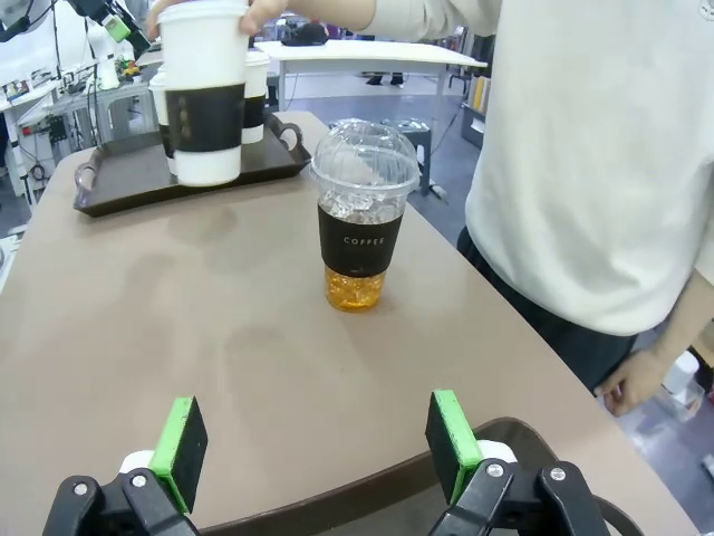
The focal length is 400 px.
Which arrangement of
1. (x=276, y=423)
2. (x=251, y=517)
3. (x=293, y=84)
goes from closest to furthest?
(x=251, y=517) → (x=276, y=423) → (x=293, y=84)

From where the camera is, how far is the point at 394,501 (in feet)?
0.839

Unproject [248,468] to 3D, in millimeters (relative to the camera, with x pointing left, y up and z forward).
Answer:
(81, -139, 269)

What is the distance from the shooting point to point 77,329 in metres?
0.352

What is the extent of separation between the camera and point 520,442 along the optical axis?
0.278 m

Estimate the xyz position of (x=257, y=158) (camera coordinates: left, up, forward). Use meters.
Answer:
(0.176, 0.212, 0.669)

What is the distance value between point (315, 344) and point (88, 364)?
0.224 metres

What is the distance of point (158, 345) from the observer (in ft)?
1.152

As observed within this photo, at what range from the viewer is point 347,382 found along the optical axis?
339 millimetres

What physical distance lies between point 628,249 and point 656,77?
188mm

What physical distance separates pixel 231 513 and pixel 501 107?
481 mm

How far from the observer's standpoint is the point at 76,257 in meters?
0.443

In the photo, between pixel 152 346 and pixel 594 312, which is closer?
pixel 152 346

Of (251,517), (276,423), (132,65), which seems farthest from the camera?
(132,65)

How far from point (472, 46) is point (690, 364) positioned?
12.916 feet

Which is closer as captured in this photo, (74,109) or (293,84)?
(74,109)

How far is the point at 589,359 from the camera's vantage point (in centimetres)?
48.3

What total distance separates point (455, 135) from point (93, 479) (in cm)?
373.6

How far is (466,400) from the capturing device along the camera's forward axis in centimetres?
33.0

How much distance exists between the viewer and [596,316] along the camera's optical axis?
43.1 centimetres

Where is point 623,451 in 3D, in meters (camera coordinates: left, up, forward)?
(-0.238, -0.154, 0.285)

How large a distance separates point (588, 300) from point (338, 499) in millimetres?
366

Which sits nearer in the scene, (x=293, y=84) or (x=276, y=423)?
(x=276, y=423)
